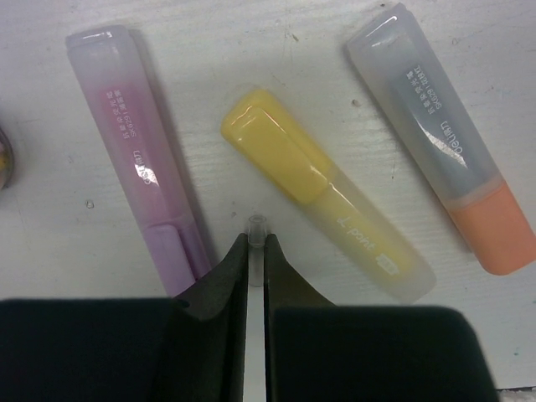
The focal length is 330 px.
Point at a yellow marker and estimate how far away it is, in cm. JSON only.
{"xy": [260, 127], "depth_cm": 11.7}
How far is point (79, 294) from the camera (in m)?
0.164
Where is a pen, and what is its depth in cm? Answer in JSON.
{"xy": [103, 54], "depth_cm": 11.1}
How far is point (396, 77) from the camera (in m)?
0.112
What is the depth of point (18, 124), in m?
0.131
